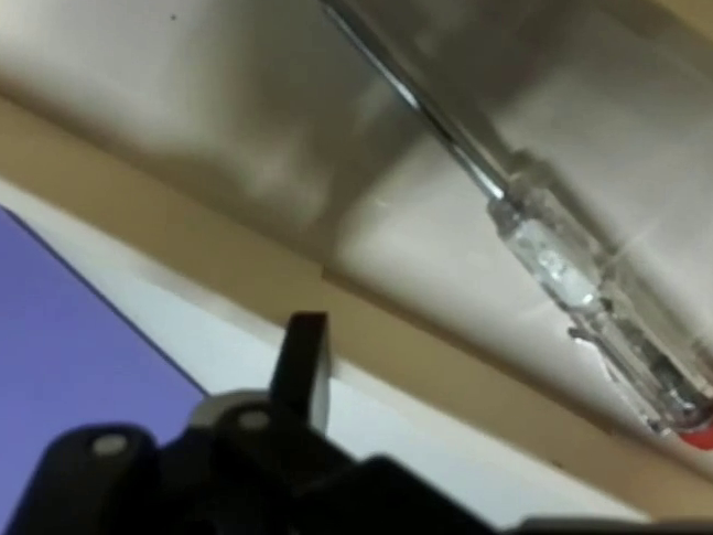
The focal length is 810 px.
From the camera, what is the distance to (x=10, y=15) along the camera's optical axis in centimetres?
15.9

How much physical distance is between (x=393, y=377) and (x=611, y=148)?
65mm

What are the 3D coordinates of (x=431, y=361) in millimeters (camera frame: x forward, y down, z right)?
(179, 21, 17)

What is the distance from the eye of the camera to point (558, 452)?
0.179 m

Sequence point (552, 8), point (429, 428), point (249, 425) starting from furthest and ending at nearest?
1. point (429, 428)
2. point (552, 8)
3. point (249, 425)

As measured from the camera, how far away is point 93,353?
0.202 m

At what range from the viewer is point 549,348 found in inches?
7.32

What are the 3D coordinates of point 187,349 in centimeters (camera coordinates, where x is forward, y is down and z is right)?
(19.8, 2.0, -4.1)

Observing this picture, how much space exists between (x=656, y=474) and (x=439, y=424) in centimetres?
6.0

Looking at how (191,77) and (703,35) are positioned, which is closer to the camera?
(703,35)

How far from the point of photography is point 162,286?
0.162 m

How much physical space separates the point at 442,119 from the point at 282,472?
84mm

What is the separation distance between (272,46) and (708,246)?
100 mm

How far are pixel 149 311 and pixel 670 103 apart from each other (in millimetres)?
124

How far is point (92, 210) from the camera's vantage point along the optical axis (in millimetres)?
159

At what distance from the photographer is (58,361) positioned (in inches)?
8.03

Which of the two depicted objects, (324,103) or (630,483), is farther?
(630,483)

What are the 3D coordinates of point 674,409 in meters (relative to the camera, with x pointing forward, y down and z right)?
(0.179, 0.032, 0.072)

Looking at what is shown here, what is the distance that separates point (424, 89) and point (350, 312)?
50 millimetres

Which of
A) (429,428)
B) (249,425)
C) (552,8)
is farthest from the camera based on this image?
(429,428)

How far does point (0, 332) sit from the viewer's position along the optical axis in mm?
201

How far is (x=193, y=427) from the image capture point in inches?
4.84

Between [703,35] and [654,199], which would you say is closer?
[703,35]
